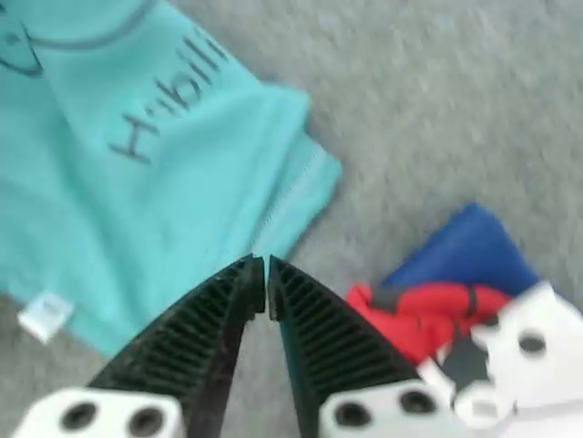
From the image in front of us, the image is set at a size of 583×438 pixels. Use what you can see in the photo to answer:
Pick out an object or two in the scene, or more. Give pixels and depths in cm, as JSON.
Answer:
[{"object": "blue shirt", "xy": [474, 246], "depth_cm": 20.8}]

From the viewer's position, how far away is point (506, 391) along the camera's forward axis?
0.172 meters

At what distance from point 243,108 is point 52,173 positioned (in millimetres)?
96

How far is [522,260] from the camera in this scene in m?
0.213

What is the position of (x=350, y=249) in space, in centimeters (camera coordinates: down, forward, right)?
(1.8, 22.3, 3.5)

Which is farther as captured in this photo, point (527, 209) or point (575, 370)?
point (527, 209)

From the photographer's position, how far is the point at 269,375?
0.746ft

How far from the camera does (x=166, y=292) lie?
213mm

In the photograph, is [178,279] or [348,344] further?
[178,279]

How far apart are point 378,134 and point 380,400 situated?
16.1 centimetres

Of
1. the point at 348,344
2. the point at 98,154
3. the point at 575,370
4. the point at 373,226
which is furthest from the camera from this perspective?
the point at 373,226

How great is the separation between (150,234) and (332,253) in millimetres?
95

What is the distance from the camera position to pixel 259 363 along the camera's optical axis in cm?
22.6

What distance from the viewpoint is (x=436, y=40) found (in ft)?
0.695

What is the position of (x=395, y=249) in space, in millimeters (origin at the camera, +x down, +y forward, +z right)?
(19, 226, 60)

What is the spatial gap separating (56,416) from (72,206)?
0.150m

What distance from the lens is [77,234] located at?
8.03 inches

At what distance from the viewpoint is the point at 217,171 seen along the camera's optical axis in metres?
0.205
